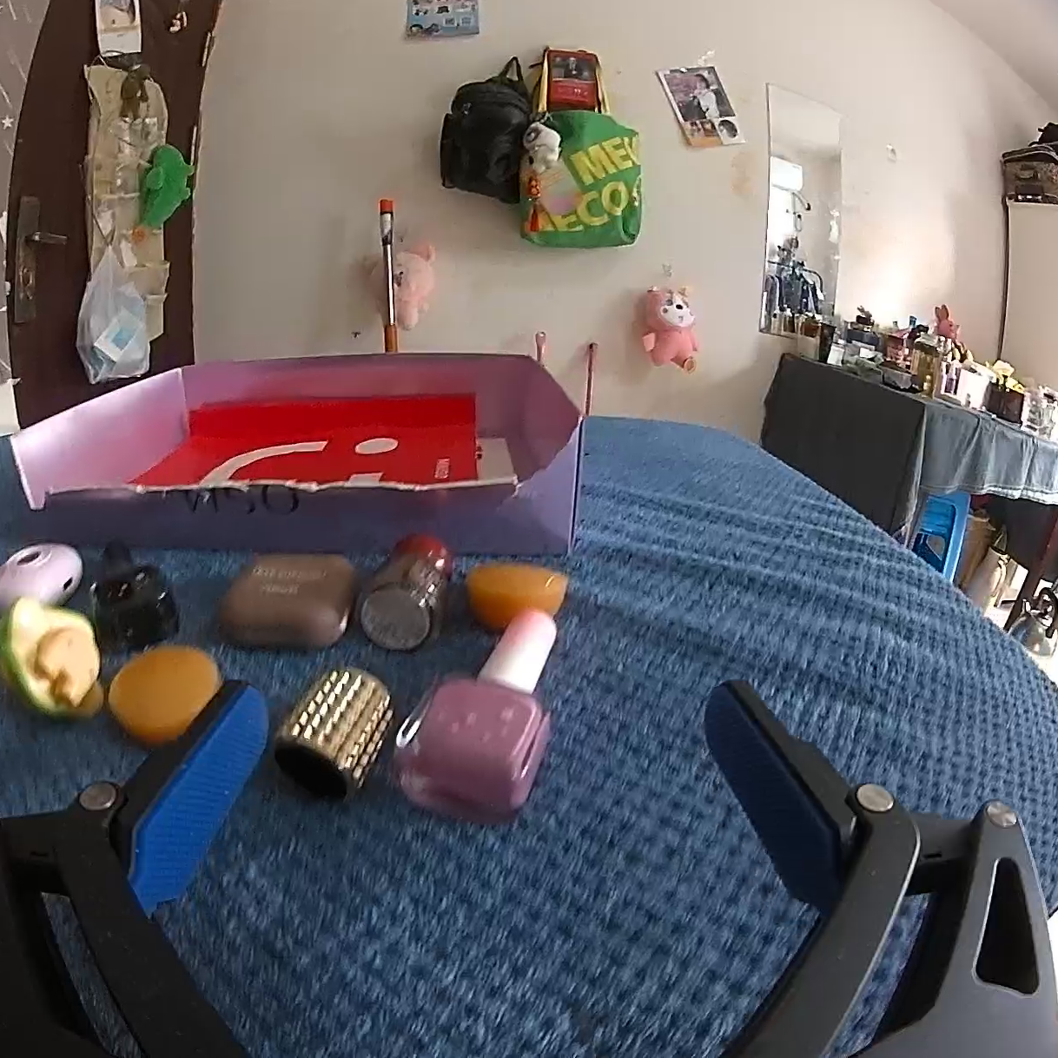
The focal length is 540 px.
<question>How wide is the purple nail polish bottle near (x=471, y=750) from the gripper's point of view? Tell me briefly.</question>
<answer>Somewhere near 34 mm.</answer>
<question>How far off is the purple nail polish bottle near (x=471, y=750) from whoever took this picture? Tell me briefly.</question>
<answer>Looks like 123 mm.</answer>
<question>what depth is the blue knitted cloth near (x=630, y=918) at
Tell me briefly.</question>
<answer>Its depth is about 94 mm.</answer>
